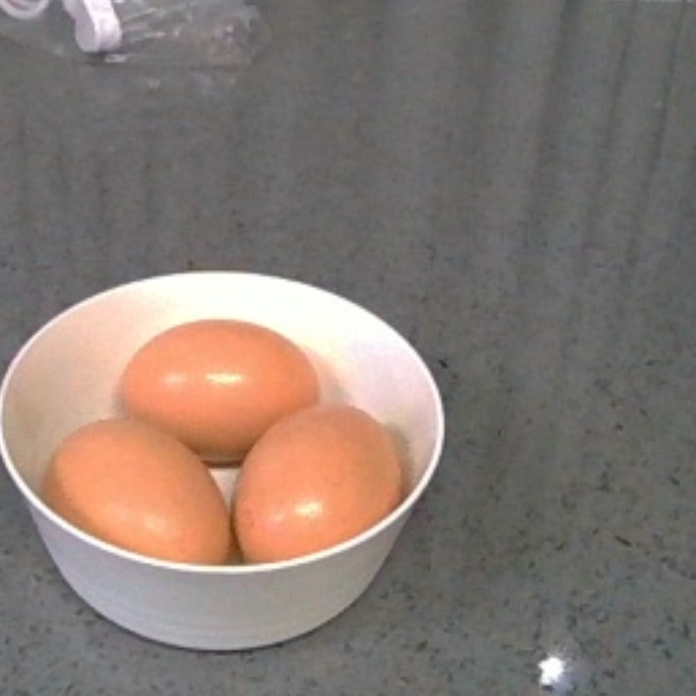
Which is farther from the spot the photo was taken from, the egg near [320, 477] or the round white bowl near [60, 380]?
The round white bowl.
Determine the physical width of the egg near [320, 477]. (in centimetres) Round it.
4 cm.
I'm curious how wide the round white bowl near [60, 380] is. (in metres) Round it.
0.11 m.
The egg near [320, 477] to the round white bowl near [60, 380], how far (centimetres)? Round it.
9 cm.
